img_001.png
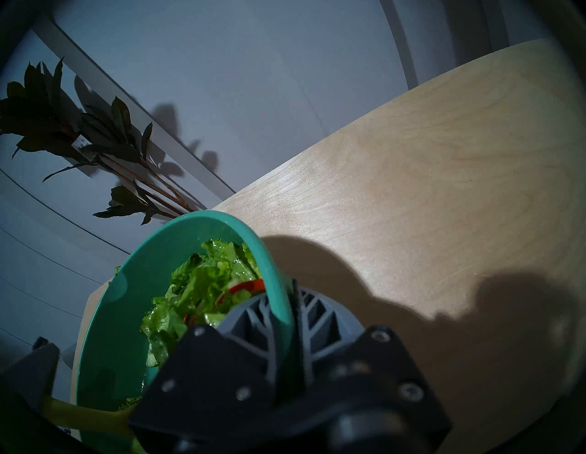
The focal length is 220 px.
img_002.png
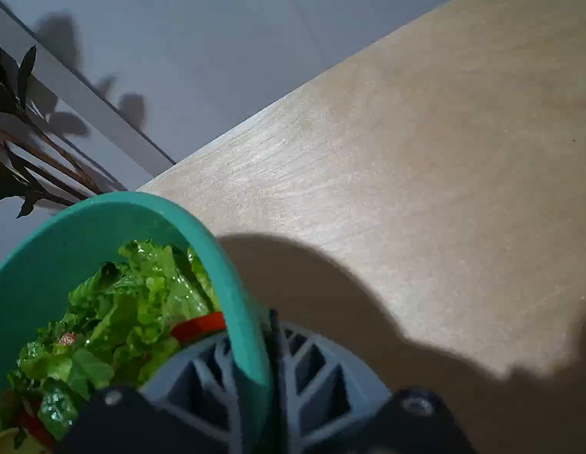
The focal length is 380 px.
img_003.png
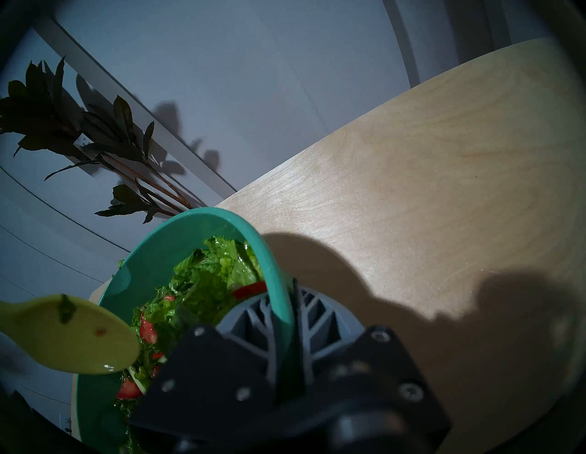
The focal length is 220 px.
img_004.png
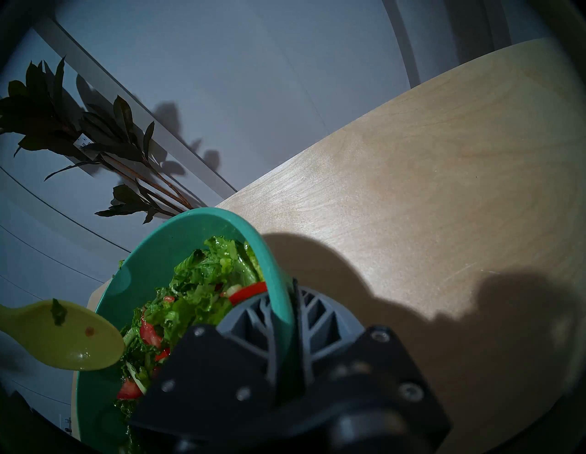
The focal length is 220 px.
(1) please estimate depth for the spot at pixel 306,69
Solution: 103.3 centimeters
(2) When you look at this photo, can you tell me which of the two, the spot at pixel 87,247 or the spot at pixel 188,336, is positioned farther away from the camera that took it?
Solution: the spot at pixel 87,247
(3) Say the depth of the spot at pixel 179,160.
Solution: 124.2 centimeters
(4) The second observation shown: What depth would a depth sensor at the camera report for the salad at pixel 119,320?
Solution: 14.0 centimeters
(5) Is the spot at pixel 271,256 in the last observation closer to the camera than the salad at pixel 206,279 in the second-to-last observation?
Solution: yes
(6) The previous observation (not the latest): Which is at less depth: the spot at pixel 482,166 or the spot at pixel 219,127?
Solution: the spot at pixel 482,166
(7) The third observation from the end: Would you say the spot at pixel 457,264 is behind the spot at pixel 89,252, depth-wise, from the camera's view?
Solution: no
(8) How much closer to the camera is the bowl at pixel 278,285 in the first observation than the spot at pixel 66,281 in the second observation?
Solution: 9.3 centimeters
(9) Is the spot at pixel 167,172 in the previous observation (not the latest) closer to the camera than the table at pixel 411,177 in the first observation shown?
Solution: no
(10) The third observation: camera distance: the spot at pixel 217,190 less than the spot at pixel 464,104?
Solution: no
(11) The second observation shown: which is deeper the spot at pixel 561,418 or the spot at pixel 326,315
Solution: the spot at pixel 326,315
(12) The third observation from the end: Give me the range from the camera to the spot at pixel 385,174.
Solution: 19.2 centimeters
